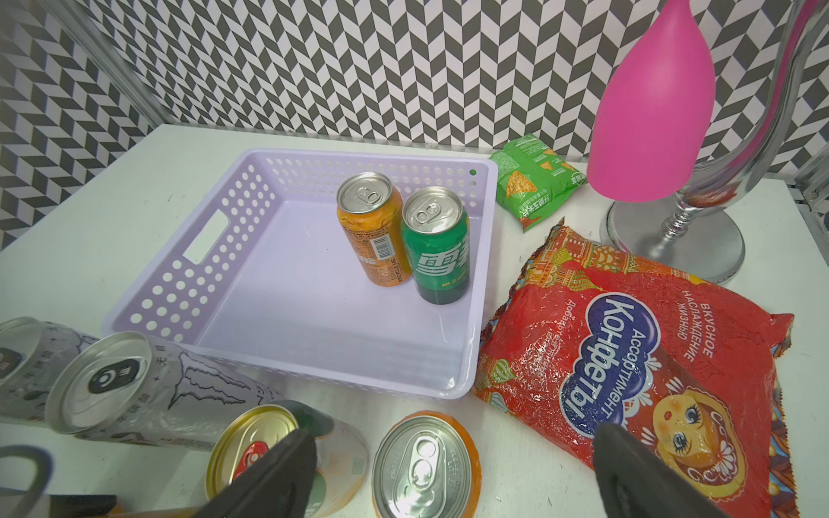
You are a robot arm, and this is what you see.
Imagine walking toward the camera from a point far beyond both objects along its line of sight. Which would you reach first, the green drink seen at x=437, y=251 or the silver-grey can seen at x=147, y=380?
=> the green drink
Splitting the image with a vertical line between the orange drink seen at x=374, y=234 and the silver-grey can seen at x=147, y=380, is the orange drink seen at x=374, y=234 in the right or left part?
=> right
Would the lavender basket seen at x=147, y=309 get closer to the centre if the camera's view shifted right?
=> no
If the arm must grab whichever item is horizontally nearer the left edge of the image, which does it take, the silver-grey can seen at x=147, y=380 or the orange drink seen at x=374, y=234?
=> the silver-grey can
